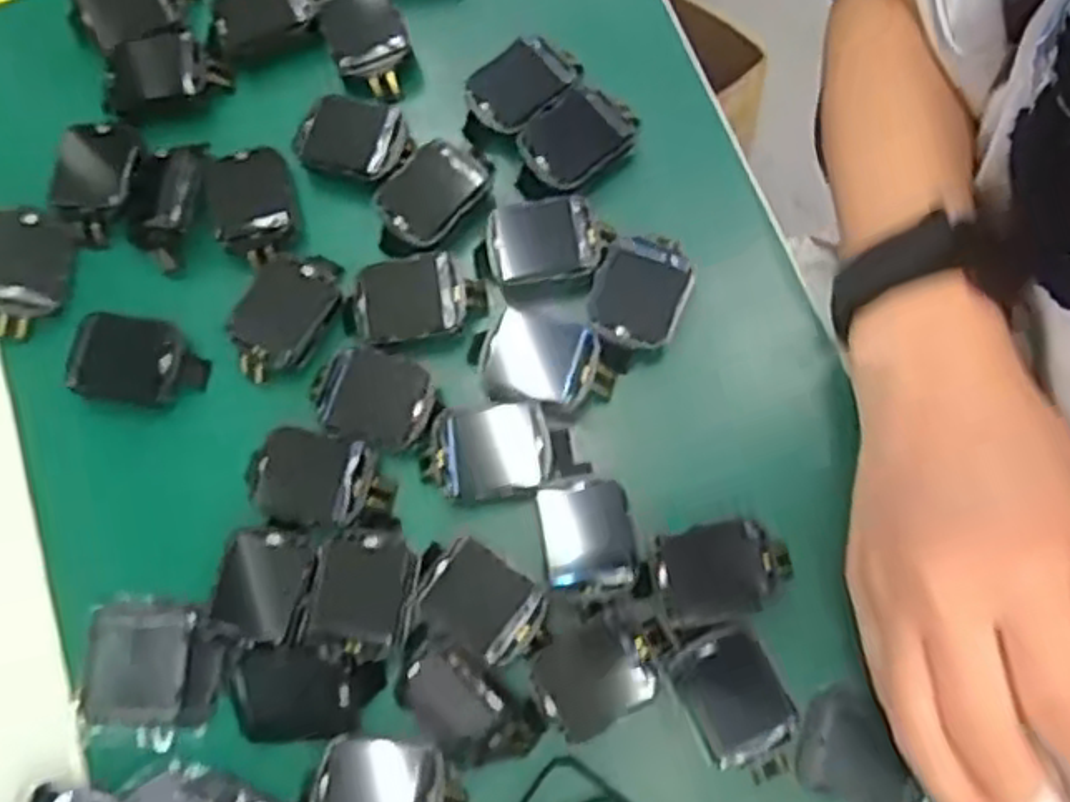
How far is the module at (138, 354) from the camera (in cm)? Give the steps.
Opposite edges: (69, 352), (210, 372)
True size ≈ 5.3 cm
Apparent size = √((210 − 69)² + (372 − 352)²) = 142 px
Focal length ≈ 980 px
Distance from the camera = focal length × true size ÷ apparent size = 980 × 5.3 ÷ 142 = 36.6 cm
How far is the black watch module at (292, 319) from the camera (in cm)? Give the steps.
Opposite edges: (323, 257), (250, 380)
True size ≈ 5.4 cm
Apparent size = √((323 − 250)² + (380 − 257)²) = 143 px
Distance from the camera = focal length × true size ÷ apparent size = 980 × 5.4 ÷ 143 = 37.0 cm
